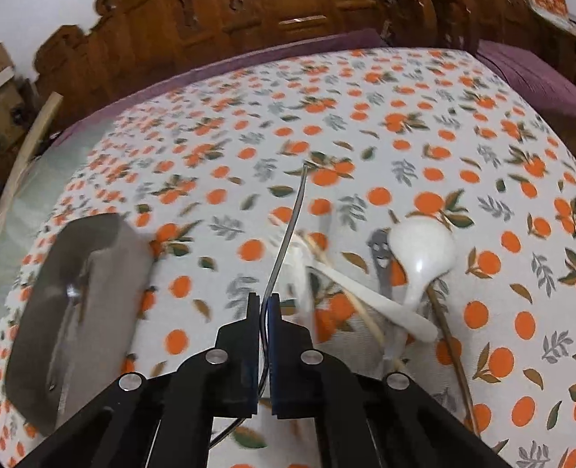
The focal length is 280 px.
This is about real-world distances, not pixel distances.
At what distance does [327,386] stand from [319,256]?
143mm

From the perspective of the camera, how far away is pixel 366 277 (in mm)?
190

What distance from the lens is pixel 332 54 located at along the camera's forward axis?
18.57 inches

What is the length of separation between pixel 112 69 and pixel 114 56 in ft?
0.262

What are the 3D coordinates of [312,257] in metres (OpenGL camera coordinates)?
(0.018, -0.018, -0.208)

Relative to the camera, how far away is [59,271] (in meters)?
0.225

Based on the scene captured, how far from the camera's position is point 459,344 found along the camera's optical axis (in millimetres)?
144

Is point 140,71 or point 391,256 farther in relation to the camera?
point 140,71

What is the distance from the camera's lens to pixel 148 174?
13.48 inches

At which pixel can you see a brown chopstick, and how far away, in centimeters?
(448, 335), 14.8 centimeters

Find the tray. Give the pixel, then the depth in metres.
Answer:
(53, 335), 0.202 metres

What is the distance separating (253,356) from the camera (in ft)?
0.266

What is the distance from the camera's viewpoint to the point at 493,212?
19.2cm

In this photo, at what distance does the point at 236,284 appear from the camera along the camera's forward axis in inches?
8.23

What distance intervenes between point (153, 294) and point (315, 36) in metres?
1.139

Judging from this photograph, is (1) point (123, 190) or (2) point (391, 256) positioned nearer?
(2) point (391, 256)

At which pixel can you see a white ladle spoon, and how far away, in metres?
(421, 250), 0.169 metres

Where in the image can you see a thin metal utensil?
(287, 236)

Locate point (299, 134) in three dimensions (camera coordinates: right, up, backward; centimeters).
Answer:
(1.5, 11.7, -31.0)

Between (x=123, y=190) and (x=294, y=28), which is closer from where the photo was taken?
(x=123, y=190)

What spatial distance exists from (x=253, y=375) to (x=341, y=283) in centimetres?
12.2
